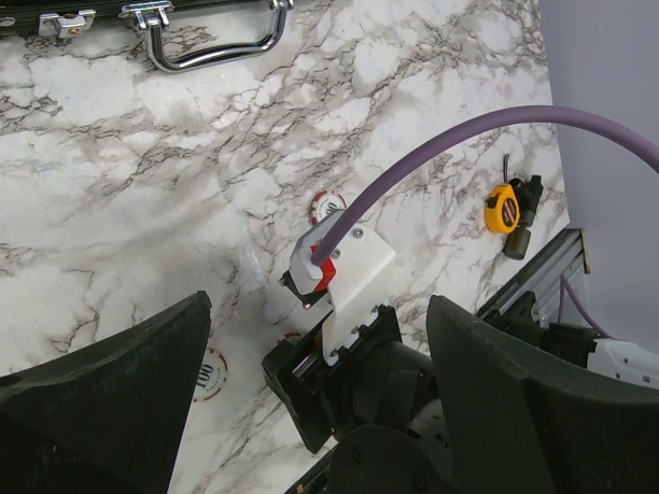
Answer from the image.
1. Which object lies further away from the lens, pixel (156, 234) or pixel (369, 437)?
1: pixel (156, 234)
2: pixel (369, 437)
1
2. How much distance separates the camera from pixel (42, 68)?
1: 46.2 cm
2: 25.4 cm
2
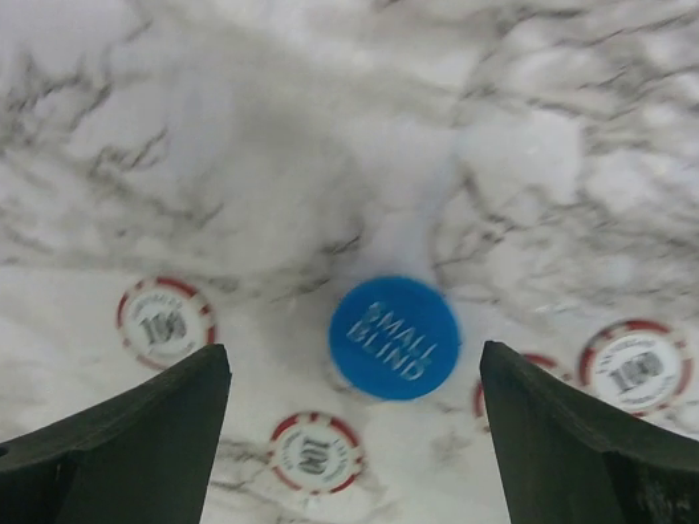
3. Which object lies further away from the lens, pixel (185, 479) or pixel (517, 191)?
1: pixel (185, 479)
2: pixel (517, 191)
2
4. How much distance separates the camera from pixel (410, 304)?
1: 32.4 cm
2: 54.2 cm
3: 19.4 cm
3
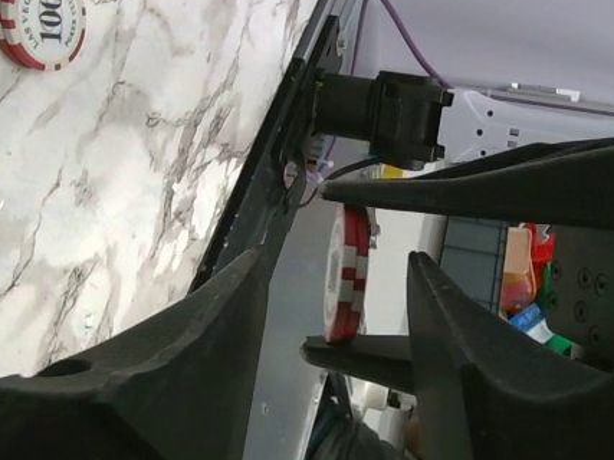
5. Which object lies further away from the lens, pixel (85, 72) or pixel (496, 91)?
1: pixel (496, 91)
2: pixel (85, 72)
1
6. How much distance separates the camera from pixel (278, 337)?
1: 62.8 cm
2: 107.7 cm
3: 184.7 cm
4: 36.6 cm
1
